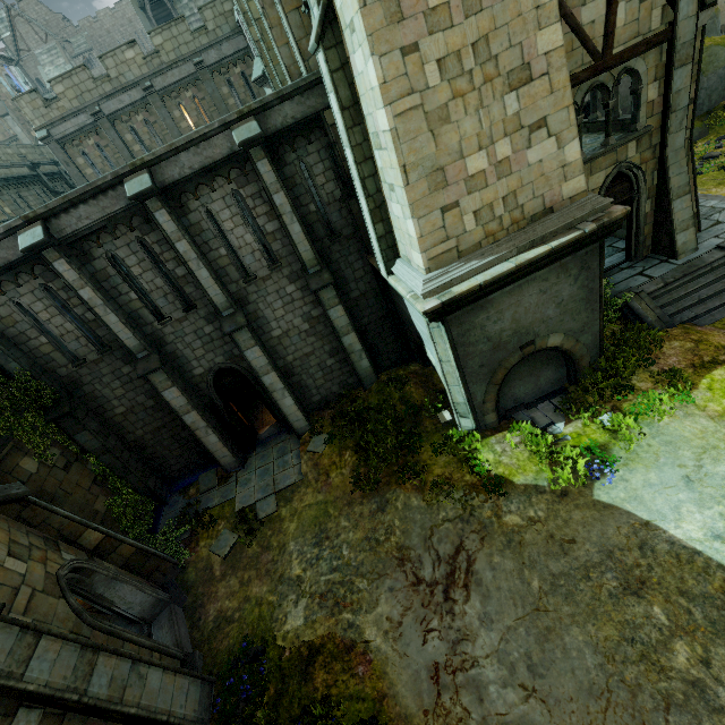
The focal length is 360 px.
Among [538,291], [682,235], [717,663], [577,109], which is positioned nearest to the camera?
[717,663]

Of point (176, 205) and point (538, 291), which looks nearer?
point (538, 291)

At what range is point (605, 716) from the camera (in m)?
6.18

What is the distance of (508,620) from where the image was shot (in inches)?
302

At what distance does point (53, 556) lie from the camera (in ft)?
27.8

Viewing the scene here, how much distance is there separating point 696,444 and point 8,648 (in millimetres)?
14265

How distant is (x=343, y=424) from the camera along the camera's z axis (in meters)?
13.7

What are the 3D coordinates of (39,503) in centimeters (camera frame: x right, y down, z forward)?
(-802, 350, 898)

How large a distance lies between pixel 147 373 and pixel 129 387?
5.36ft

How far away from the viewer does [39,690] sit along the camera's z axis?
239 inches

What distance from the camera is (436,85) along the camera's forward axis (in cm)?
702

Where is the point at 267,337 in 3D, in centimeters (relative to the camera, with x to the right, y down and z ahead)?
(-348, -94, 1334)

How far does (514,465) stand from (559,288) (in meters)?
4.82

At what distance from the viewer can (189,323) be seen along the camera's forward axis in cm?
1252

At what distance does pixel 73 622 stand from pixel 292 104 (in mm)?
13539

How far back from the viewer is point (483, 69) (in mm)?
7078

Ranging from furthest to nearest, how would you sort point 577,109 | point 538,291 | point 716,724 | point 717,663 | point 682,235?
point 682,235, point 577,109, point 538,291, point 717,663, point 716,724

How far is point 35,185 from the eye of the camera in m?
25.9

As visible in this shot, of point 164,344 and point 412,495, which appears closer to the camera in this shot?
point 412,495

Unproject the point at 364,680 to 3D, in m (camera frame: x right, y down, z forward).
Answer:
(0.04, 6.85, 7.82)

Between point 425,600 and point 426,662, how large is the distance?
114 centimetres

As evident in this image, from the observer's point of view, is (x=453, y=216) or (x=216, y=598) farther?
(x=216, y=598)

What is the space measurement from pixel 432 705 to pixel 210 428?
10487 mm
